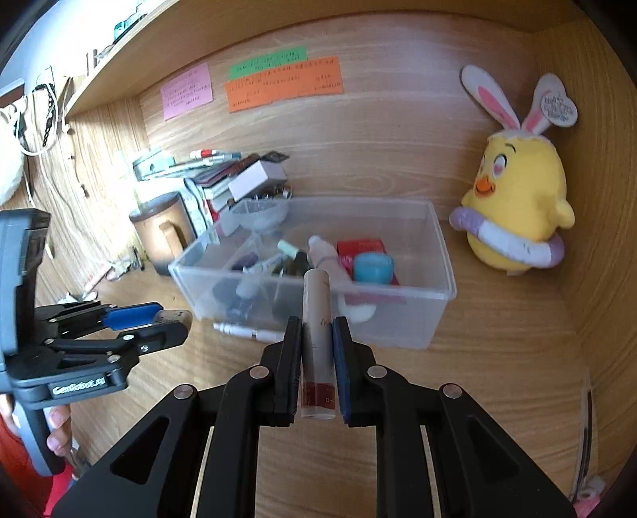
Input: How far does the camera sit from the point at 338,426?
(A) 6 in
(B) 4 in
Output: A
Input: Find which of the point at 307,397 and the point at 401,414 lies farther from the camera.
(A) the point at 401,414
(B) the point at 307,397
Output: B
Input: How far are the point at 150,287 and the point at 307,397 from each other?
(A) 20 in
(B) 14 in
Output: B
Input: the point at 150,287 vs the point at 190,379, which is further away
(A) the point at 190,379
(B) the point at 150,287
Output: B
